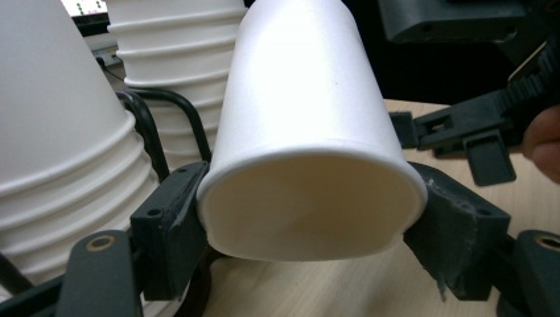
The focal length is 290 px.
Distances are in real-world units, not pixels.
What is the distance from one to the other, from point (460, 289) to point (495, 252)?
0.041 ft

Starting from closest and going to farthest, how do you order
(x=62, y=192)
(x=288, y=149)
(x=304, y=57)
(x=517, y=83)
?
(x=288, y=149) → (x=304, y=57) → (x=62, y=192) → (x=517, y=83)

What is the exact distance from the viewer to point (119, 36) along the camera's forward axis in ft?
0.52

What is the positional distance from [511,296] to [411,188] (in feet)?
0.10

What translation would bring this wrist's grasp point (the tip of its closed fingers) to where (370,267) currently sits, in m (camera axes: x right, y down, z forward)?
(0.052, 0.067, 0.082)

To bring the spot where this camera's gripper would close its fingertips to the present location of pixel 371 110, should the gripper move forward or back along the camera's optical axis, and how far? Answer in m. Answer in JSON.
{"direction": "back", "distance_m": 0.040}

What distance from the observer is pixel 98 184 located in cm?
11.8

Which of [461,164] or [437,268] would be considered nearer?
[437,268]

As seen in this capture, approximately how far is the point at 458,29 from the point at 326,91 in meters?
0.06

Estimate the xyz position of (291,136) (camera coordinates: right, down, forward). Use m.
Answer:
(0.002, -0.005, 0.062)

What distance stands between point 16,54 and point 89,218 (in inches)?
2.54

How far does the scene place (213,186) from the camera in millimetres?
70

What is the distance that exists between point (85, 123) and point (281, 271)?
150 millimetres

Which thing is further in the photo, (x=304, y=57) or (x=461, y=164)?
(x=461, y=164)

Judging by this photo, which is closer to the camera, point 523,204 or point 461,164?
point 523,204

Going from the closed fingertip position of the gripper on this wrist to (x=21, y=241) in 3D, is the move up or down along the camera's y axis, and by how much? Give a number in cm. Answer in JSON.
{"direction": "down", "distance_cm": 2.3}

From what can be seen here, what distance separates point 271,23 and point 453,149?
0.422 ft

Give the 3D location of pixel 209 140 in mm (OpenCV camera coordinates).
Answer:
(-44, -11, 178)

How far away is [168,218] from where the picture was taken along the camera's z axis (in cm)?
6.7

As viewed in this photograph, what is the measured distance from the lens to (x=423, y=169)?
8.7cm

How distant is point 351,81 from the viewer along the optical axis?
0.08 m

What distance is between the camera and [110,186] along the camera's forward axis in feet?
0.41

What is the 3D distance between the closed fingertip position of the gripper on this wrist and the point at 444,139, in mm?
94

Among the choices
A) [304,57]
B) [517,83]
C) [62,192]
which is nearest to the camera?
[304,57]

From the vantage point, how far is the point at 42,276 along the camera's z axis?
0.12 metres

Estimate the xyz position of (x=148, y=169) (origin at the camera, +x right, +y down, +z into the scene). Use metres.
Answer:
(-0.069, 0.006, 0.149)

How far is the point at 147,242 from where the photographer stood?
6.5cm
